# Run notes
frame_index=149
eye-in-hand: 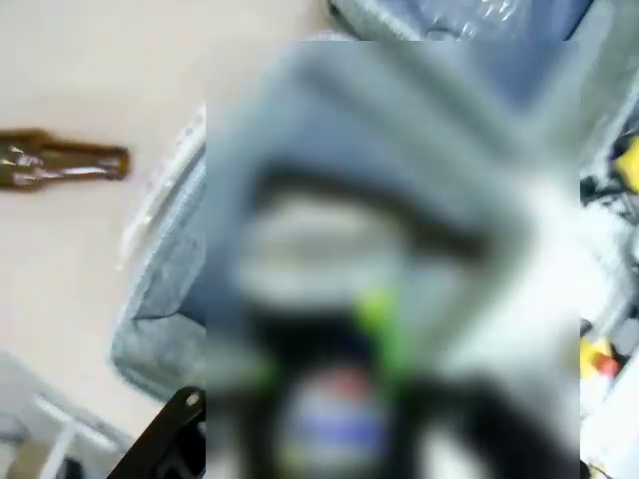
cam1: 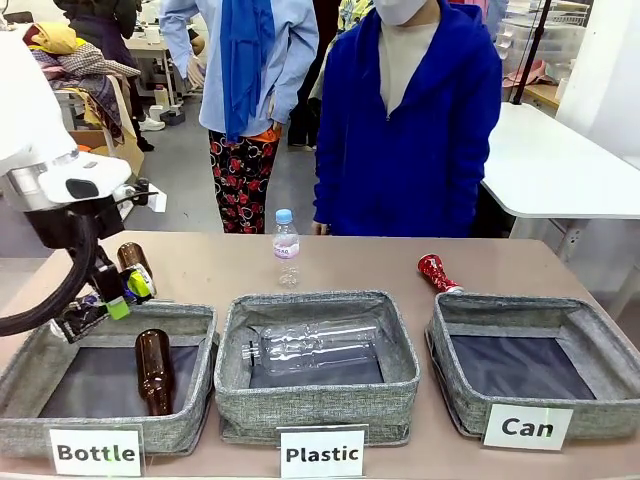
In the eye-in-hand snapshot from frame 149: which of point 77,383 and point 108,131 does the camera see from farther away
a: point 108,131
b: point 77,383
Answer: b
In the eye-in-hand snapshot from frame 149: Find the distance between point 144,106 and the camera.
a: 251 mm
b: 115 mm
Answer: a
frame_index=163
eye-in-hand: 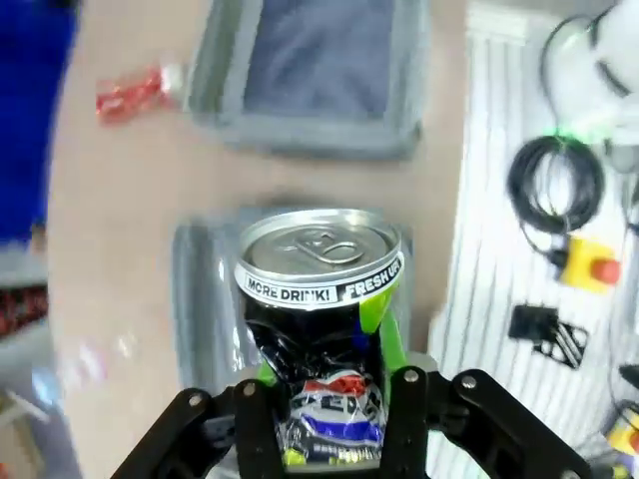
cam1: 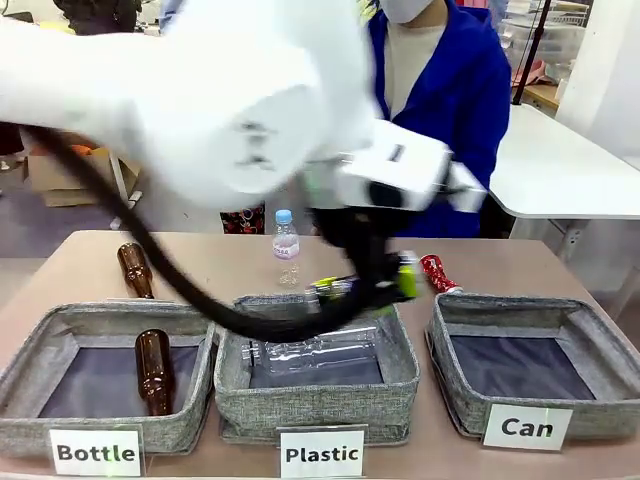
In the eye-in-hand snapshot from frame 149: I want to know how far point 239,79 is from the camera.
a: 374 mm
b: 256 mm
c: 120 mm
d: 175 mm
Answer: b
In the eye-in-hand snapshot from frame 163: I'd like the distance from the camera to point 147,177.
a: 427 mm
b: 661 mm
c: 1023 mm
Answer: a
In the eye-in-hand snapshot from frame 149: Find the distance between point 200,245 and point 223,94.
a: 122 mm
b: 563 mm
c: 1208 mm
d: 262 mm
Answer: a
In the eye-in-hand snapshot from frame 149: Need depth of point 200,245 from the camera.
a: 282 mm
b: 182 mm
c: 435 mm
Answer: a
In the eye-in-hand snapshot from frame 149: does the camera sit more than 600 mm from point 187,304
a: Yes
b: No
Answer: b
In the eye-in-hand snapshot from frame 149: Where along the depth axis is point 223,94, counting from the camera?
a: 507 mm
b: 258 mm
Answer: b
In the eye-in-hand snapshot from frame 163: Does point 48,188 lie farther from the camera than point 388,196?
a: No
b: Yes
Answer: b
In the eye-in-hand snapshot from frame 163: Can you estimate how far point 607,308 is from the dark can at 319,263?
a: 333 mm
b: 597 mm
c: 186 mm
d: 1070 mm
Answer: b
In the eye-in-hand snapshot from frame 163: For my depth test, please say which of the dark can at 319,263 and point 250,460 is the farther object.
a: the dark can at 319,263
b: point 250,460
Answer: a
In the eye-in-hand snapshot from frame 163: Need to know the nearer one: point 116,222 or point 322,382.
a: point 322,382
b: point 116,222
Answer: a
